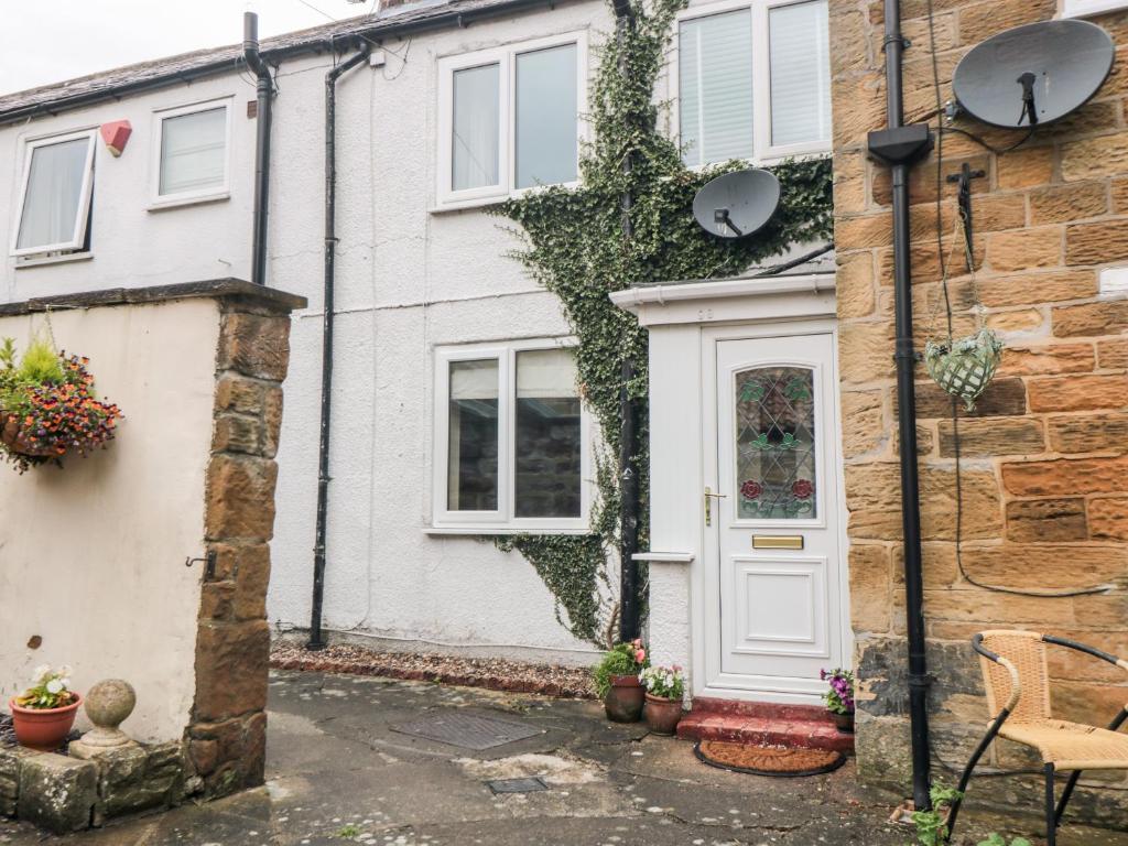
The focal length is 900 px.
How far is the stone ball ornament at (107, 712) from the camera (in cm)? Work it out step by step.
Opposite edges: (110, 678), (110, 746)
Physical size ≈ 30.8 cm
Size in the image = 746 − 678 = 68 px
Depth = focal length × physical size / size in the image = 900 × 30.8 / 68 = 407.6 cm
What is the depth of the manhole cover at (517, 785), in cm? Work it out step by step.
Opposite edges: (487, 786), (546, 784)
Physical size ≈ 30.4 cm
Size in the image = √((546 − 487)² + (786 − 784)²) = 59 px
Depth = focal length × physical size / size in the image = 900 × 30.4 / 59 = 463.7 cm
